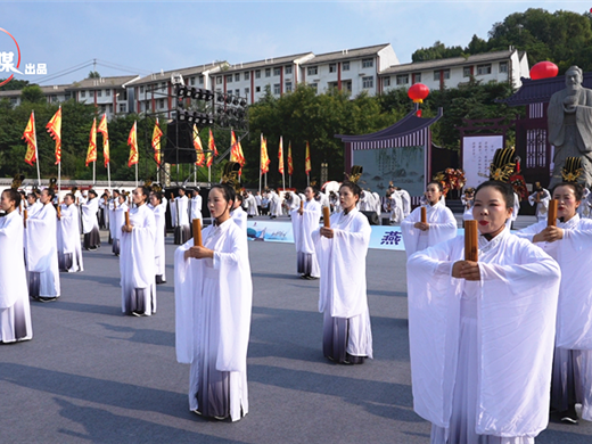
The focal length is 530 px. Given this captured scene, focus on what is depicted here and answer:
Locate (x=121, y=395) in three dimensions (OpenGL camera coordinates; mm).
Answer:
(-1425, -1416, -4274)

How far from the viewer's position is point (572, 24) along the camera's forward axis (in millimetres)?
50335

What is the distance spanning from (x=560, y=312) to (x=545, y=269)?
5.61 feet

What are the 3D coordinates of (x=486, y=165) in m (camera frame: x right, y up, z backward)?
(8.49, 2.52, -24.49)

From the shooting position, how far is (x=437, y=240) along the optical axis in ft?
22.7

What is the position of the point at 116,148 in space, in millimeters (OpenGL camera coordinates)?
(-16011, 6560, -46790)

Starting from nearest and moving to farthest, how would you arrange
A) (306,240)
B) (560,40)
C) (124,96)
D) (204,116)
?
(306,240), (204,116), (560,40), (124,96)

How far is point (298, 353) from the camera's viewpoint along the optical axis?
5490 mm

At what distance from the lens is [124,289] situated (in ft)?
23.6

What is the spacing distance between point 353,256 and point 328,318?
65cm

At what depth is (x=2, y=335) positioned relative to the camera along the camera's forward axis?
5.68m

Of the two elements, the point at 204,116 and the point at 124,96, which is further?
the point at 124,96

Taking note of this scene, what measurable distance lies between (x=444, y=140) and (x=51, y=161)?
30.4 m

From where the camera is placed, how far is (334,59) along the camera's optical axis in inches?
1973

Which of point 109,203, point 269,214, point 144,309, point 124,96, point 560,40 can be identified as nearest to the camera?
point 144,309

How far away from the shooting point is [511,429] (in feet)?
8.33

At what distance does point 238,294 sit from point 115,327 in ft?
11.0

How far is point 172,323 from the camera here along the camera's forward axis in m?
6.70

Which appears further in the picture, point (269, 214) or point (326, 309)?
point (269, 214)

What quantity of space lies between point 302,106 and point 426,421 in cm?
3400

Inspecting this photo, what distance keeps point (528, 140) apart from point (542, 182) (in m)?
1.94

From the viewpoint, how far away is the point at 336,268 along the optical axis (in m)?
5.24

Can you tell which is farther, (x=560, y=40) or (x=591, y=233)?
(x=560, y=40)
